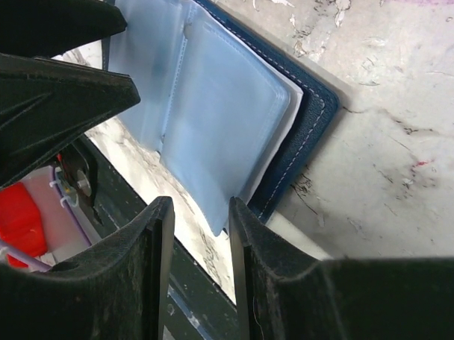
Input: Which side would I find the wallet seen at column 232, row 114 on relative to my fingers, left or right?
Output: The answer is right.
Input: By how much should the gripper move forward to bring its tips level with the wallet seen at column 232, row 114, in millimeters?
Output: The wallet seen at column 232, row 114: 25 millimeters.
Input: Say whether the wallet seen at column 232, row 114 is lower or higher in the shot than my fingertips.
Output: The wallet seen at column 232, row 114 is higher in the shot.
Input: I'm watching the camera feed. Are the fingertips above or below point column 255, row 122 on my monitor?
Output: The fingertips appear below point column 255, row 122 in the 2D image.
